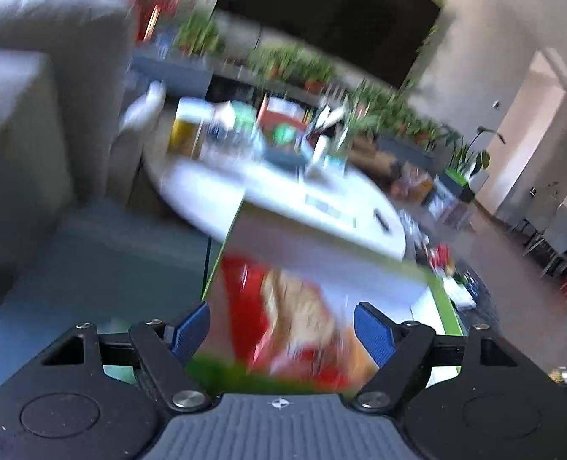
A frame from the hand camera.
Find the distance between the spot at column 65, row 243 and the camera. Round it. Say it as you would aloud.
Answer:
twenty-five centimetres
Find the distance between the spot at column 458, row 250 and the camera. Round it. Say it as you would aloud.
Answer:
two hundred eight centimetres
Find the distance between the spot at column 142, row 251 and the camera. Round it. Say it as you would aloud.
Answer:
twenty-nine centimetres
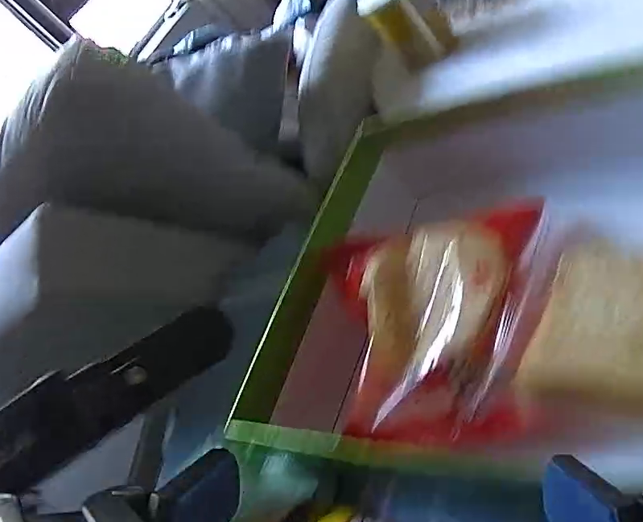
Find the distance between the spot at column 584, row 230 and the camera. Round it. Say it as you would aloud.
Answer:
twenty-seven centimetres
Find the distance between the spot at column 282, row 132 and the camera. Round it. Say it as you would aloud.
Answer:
sixty-six centimetres
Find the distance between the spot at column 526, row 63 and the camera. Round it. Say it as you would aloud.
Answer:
fifty-six centimetres
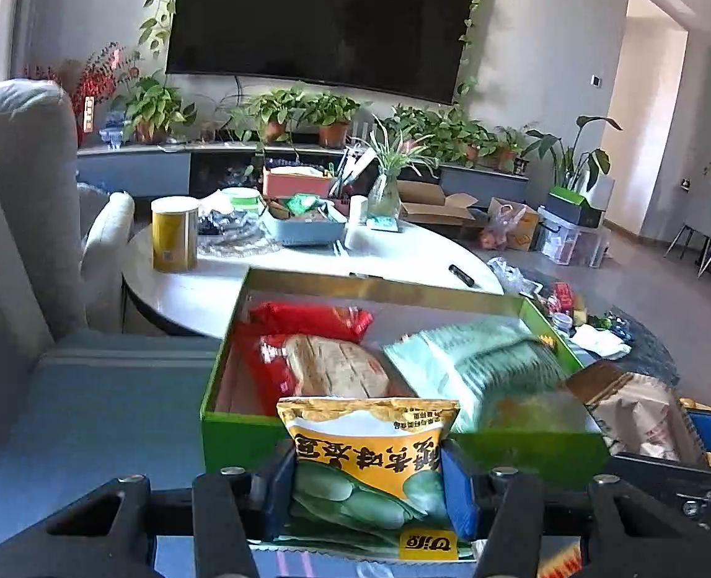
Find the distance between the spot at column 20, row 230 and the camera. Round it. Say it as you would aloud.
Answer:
thirty centimetres
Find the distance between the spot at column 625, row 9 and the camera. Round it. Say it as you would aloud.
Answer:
two hundred forty-six centimetres
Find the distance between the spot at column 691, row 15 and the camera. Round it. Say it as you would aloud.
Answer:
two hundred forty-nine centimetres
